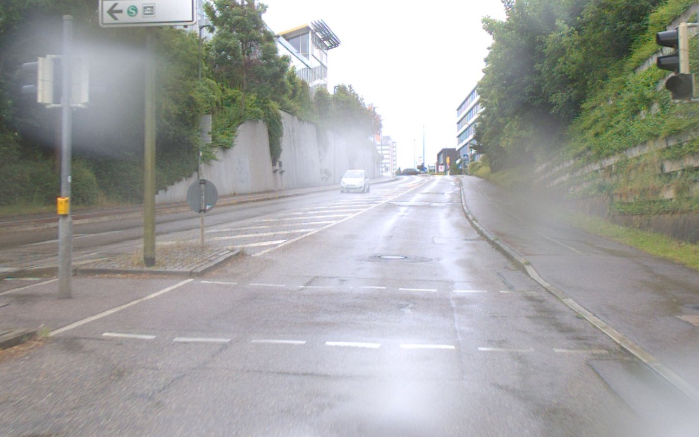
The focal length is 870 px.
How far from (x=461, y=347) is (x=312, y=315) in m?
2.19

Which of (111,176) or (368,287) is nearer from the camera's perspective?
(368,287)

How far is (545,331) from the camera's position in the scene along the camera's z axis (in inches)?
346

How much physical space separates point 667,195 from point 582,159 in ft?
40.2

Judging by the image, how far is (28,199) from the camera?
32.2m

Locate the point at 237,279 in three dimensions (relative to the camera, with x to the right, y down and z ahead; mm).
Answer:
(-1617, 840, 12696)

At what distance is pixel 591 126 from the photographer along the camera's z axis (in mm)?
33539

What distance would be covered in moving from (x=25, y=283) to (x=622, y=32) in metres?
23.7

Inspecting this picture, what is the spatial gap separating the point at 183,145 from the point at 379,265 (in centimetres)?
2782

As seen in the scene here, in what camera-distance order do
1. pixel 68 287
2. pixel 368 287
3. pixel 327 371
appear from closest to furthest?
pixel 327 371 → pixel 68 287 → pixel 368 287

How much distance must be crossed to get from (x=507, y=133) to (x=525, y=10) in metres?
18.7

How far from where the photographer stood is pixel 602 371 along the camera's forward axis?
23.0 feet

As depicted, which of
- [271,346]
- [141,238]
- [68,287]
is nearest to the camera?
[271,346]

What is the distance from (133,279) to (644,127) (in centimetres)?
1428

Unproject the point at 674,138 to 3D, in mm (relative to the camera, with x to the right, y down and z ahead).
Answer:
(7419, -1735, 19885)

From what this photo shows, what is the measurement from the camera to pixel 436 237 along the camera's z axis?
71.4 feet

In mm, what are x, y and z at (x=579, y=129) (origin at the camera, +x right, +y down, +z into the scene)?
(9302, -3421, 35206)

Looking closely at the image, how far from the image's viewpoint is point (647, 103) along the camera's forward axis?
23905 mm

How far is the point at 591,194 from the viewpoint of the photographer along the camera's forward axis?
28652 mm

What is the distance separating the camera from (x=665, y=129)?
2028 cm

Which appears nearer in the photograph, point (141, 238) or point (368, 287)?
point (368, 287)

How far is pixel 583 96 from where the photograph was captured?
3665cm

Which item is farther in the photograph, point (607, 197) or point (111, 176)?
point (111, 176)
